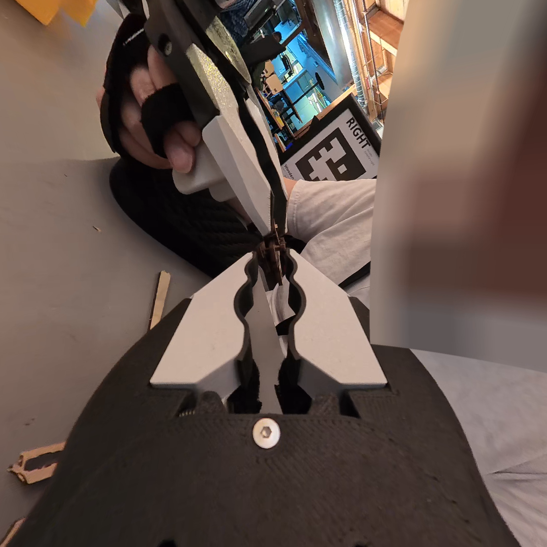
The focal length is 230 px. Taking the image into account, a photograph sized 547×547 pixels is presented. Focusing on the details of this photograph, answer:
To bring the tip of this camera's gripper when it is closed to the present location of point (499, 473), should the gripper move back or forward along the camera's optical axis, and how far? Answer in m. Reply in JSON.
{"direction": "forward", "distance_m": 0.051}

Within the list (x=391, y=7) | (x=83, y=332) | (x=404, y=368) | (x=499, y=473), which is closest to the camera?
(x=404, y=368)

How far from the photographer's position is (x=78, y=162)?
173 mm

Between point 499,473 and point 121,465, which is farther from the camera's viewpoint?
point 499,473

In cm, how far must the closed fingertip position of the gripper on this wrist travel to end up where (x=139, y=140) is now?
12.2

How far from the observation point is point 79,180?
16.6 cm

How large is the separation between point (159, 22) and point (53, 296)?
14.3cm

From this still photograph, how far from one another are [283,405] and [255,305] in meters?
0.116

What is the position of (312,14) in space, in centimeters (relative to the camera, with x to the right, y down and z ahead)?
(83.1, -550.1, 486.6)

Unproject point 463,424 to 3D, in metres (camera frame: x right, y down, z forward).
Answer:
(0.182, 0.144, 0.220)

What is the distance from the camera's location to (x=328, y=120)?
649 mm

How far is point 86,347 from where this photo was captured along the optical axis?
0.121 meters

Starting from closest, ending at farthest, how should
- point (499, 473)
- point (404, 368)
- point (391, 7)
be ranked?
point (404, 368), point (499, 473), point (391, 7)

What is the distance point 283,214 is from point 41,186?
0.151m

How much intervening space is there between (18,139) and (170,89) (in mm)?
109

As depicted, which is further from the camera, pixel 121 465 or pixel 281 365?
pixel 281 365

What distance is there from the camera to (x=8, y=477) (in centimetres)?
8.2

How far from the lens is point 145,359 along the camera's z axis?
0.070 metres

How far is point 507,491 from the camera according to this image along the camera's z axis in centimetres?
19.7

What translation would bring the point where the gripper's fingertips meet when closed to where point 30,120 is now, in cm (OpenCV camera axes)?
(-16.6, -9.0, 0.4)

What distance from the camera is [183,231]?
207mm

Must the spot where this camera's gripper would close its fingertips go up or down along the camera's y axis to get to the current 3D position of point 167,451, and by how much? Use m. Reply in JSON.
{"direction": "down", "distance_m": 0.051}

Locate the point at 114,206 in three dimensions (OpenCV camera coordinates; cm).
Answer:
(-12.5, -5.2, 18.0)

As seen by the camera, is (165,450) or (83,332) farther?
(83,332)

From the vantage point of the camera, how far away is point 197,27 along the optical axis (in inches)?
4.86

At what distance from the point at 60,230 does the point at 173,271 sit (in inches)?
3.09

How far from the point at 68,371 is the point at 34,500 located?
0.150ft
